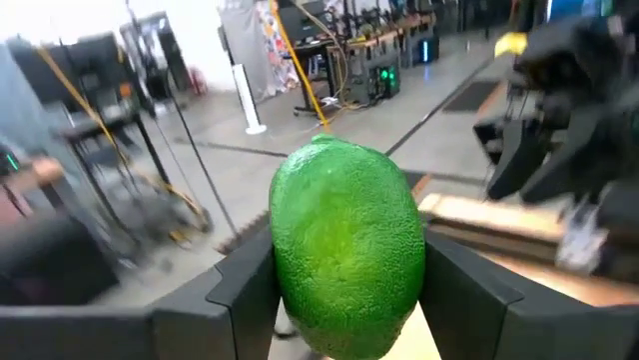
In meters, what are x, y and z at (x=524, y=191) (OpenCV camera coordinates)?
(0.140, 0.006, 0.222)

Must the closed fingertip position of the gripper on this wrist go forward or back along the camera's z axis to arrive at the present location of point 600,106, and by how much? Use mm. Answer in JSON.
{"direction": "forward", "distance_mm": 126}

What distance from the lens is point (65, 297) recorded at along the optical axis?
6.299ft

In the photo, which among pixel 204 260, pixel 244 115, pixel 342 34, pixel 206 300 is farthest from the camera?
pixel 244 115

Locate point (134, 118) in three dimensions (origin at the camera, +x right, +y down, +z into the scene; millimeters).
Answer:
(-1335, -459, 2282)

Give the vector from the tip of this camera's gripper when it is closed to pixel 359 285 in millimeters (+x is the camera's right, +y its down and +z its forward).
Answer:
(-1, 6, -29)

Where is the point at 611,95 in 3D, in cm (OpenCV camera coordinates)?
(21.4, -6.5, 23.7)

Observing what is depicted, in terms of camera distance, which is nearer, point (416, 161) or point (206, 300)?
point (206, 300)

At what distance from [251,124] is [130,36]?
5.628ft

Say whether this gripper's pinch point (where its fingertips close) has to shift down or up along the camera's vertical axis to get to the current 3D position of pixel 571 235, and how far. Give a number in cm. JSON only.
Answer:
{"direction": "down", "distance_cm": 8.3}

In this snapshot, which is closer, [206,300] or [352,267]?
[206,300]

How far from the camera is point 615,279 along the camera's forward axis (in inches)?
21.35

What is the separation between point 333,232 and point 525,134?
0.837ft

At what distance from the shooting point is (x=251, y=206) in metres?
2.723

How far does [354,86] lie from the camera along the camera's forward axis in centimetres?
476.6

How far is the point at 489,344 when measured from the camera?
0.214 ft

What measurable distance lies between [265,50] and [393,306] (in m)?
5.537

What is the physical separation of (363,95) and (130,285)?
12.367ft

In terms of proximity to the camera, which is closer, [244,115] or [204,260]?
[204,260]

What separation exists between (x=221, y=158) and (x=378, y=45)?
2853 mm

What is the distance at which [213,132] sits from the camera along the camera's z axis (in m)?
4.755

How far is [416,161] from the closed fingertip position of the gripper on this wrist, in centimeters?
299.7

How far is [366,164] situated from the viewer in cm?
9.0

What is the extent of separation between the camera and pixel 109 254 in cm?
223.2

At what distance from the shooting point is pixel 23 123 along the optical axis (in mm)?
2000

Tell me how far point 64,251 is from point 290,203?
7.915 ft

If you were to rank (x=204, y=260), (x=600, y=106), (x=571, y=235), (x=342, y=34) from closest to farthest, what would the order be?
(x=600, y=106) < (x=571, y=235) < (x=204, y=260) < (x=342, y=34)
